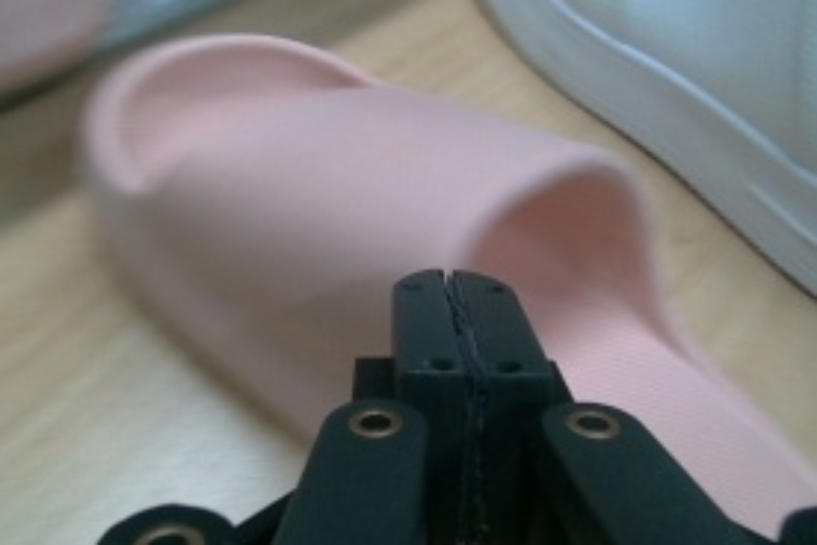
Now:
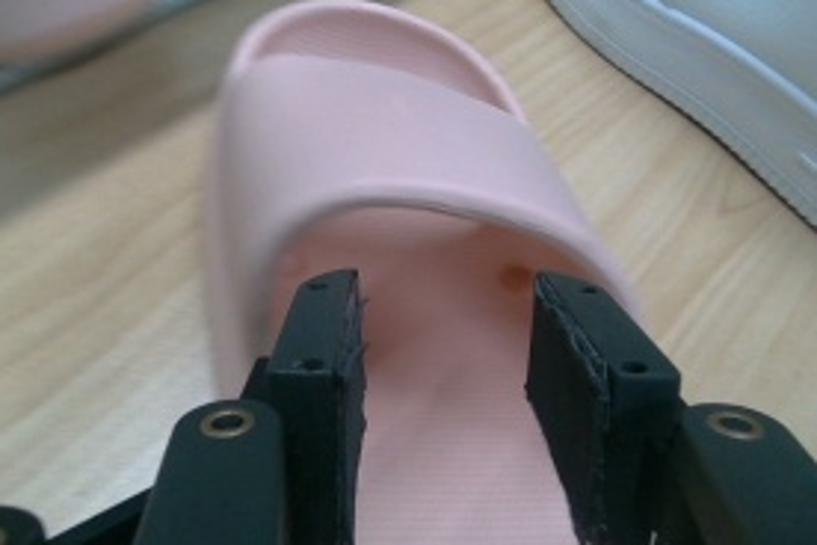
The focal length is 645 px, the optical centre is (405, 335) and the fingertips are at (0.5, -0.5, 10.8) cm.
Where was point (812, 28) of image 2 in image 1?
[754, 63]
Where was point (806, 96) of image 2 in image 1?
[753, 129]
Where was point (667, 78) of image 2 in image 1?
[620, 111]
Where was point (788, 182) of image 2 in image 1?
[739, 212]
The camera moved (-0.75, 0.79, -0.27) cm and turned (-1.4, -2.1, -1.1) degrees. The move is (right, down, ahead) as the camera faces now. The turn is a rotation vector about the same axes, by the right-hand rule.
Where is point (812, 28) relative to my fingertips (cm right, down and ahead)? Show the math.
In image 1: (754, 63)
Lens distortion: small, but there's too little parallax to triangulate reliably
Depth by eye ≈ 21.8 cm
Right of the camera ≈ 13.9 cm
Down from the camera ≈ -10.5 cm
From the fingertips = (right, down, depth) − fingertips = (13.9, -10.5, 21.8) − (0.5, -0.5, 10.8) = (13.4, -10.0, 11.0) cm
Is that point where the fingertips would close? no
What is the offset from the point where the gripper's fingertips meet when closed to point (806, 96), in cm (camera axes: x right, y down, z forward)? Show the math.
In image 1: (753, 129)
Lens distortion: small, but there's too little parallax to triangulate reliably
Depth by eye ≈ 22.7 cm
Right of the camera ≈ 14.3 cm
Down from the camera ≈ -8.5 cm
From the fingertips = (right, down, depth) − fingertips = (14.3, -8.5, 22.7) − (0.5, -0.5, 10.8) = (13.8, -8.0, 11.9) cm
Is that point where the fingertips would close? no
